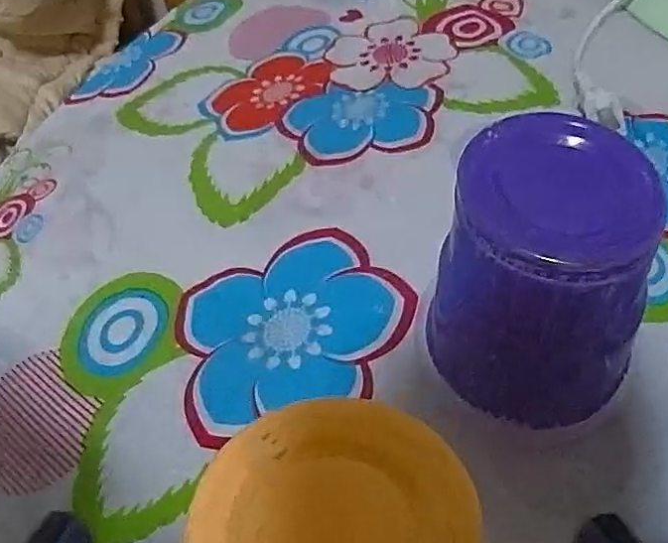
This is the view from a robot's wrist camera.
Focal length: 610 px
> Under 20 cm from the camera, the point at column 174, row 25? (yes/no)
No
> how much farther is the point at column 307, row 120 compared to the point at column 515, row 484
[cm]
12.0
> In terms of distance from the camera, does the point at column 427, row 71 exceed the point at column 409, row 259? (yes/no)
Yes
